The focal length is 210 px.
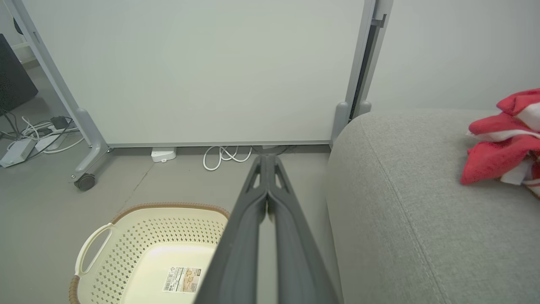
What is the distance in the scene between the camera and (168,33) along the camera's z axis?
575mm

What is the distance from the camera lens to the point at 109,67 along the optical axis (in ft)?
2.090

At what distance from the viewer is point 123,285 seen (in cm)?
46.6

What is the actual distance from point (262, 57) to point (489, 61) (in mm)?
692

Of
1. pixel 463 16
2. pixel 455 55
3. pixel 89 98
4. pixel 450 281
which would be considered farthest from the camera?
pixel 89 98

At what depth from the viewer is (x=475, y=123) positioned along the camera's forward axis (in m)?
0.272

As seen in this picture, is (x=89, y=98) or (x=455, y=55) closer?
(x=455, y=55)

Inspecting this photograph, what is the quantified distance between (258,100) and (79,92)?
0.623 meters

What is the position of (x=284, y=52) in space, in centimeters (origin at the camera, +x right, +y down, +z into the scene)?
(4.7, -28.7, 60.1)

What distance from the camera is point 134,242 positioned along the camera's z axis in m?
0.509

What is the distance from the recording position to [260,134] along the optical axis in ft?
2.574

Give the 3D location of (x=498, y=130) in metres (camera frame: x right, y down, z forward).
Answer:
(0.286, -0.025, 0.241)

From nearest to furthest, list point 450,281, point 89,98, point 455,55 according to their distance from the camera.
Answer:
point 450,281 → point 455,55 → point 89,98

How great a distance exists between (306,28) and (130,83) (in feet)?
1.893

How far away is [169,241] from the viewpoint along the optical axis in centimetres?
55.0

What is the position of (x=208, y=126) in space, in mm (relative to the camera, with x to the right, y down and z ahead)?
(-223, -91, 764)

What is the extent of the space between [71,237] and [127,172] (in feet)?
0.909

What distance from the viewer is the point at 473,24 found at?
20.84 inches

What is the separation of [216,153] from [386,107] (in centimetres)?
67.6

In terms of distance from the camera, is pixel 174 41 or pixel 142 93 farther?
pixel 142 93

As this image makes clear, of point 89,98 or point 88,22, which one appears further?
point 89,98

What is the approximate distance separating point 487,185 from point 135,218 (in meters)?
0.653

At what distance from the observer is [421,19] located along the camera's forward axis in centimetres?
53.4
